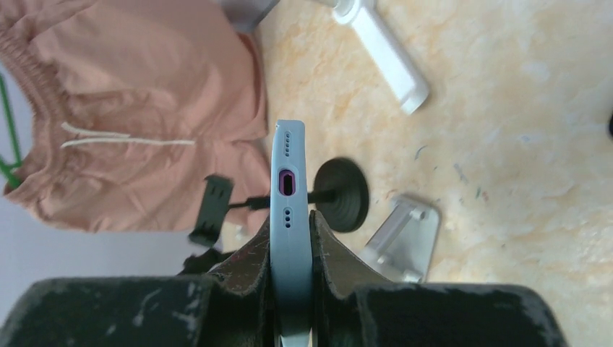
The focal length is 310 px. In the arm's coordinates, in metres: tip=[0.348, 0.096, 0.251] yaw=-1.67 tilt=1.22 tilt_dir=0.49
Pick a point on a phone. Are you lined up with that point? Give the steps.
Phone: at (290, 230)
Spot straight below the gripper: (513, 203)
Error right in the picture ~ 0.046 m (measured parallel to the ground, though from here the point appears left of the landing spot)
Error up in the picture ~ 0.003 m
Picture right, in the arm's axes = (cos(yaw), sin(yaw)) = (cos(-1.67), sin(-1.67)) = (-0.099, -0.995)
Picture up, in the arm's axes = (-sin(yaw), cos(yaw)) = (0.995, -0.099)
Move = error right * picture right + error up * picture up = 0.046 * (-0.099, -0.995) + 0.003 * (0.995, -0.099) = (-0.002, -0.046) m
Target = tip + move = (0.348, 0.096) + (-0.002, -0.046) = (0.346, 0.050) m
Length of the move = sqrt((-0.002)**2 + (-0.046)**2) = 0.046 m
Lined up (within 0.02 m)? 0.046 >= 0.02, so no
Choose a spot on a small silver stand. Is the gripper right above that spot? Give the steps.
Small silver stand: at (397, 252)
Spot straight below the gripper: (513, 203)
Error right in the picture ~ -0.126 m
Error up in the picture ~ -0.066 m
Picture right, in the arm's axes = (cos(yaw), sin(yaw)) = (cos(-1.67), sin(-1.67)) = (-0.099, -0.995)
Picture up, in the arm's axes = (-sin(yaw), cos(yaw)) = (0.995, -0.099)
Move = error right * picture right + error up * picture up = -0.126 * (-0.099, -0.995) + (-0.066) * (0.995, -0.099) = (-0.053, 0.132) m
Target = tip + move = (0.348, 0.096) + (-0.053, 0.132) = (0.295, 0.228) m
Length of the move = sqrt((-0.053)**2 + 0.132**2) = 0.142 m
Lined up (within 0.02 m)? 0.142 >= 0.02, so no
